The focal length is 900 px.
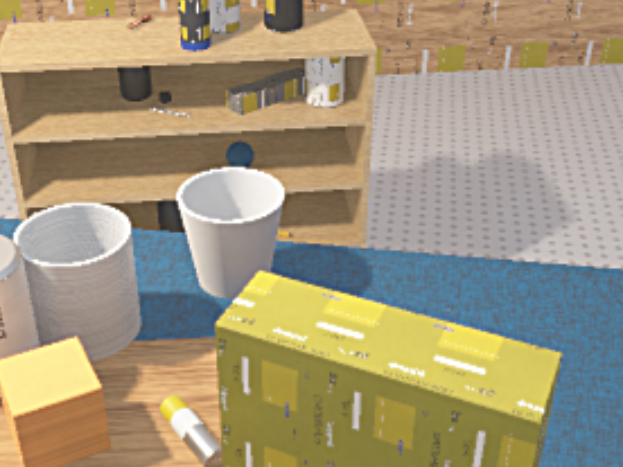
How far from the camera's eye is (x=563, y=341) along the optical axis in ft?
2.453

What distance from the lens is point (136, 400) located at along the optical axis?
2.235 feet

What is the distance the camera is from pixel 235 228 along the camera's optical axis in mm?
735

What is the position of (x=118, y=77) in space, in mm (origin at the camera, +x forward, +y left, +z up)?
(1807, 391, 315)

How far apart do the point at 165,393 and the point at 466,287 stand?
0.937 feet

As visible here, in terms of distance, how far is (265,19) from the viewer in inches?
66.61

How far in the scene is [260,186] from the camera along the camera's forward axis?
2.628 ft

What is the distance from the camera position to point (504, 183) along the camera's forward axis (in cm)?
264.4

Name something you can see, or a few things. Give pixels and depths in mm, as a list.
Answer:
- cup (231, 242): 744 mm
- block (53, 407): 595 mm
- battery (192, 432): 631 mm

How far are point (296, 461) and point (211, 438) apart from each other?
0.154m

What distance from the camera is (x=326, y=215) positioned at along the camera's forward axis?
6.361 ft

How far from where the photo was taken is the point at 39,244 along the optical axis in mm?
735

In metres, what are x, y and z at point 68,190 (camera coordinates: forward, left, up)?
(1.741, 0.473, 0.084)
